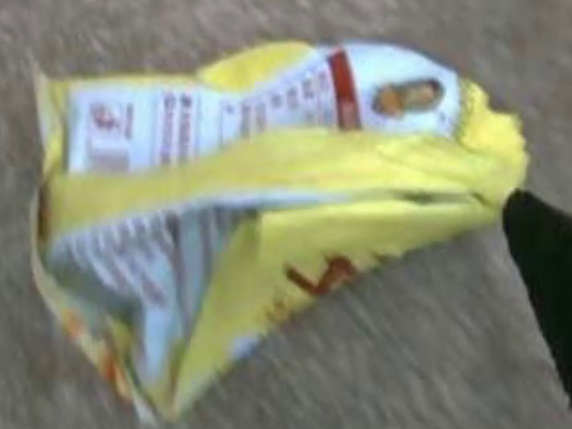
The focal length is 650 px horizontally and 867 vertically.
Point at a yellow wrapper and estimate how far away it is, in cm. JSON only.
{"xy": [206, 201], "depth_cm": 13.3}
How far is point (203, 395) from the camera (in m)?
0.153
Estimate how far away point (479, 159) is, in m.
0.133
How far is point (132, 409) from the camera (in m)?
0.159
